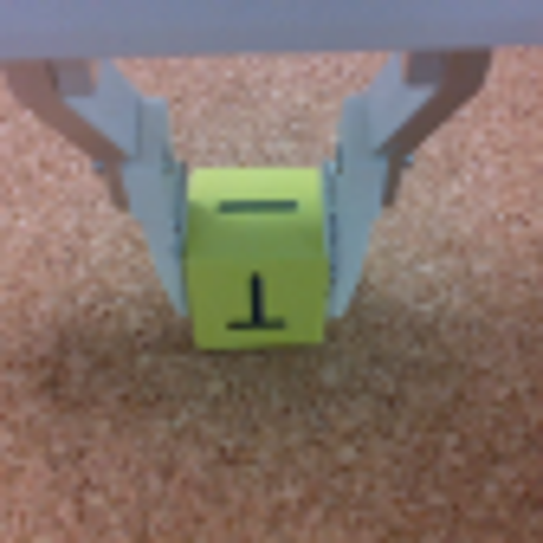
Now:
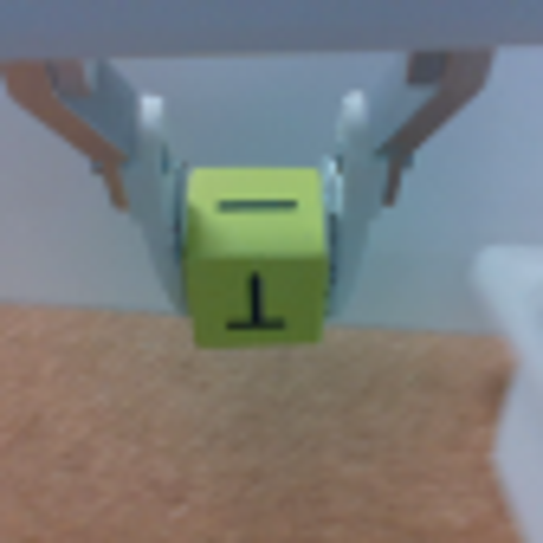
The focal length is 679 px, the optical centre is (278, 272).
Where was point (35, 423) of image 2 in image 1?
[235, 92]
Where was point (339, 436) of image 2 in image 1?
out of view
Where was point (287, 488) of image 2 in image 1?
out of view
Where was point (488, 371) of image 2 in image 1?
out of view
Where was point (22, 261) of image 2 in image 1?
out of view
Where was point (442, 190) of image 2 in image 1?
out of view
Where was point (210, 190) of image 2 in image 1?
moved
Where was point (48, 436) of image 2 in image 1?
[255, 106]
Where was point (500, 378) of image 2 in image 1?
out of view
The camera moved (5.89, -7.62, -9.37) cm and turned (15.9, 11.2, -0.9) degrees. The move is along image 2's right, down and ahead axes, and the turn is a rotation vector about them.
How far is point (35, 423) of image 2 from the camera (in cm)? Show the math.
Same point in image 1: (235, 92)
Lens distortion: small
Corrected for the turn = (235, 92) rotated by (-15.9, -11.2, 0.9) degrees = (103, 281)
Parallax in y = 281 - 423 = -142 px
Pixels from centre = 281 - 272 = 9 px
Depth = (focal length * move down - pixels from centre * move ahead) / parallax = (679 * (-7.62) - 9 * (-9.37)) / (-142) = (-5173.98 - (-84.33)) / (-142) = -5089.65 / (-142) = 35.8 cm
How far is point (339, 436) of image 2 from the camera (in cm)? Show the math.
Same point in image 1: out of view, so can't triangulate
Depth: about 37.6 cm
